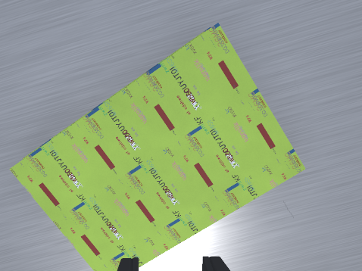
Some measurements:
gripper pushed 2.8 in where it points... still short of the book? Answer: yes
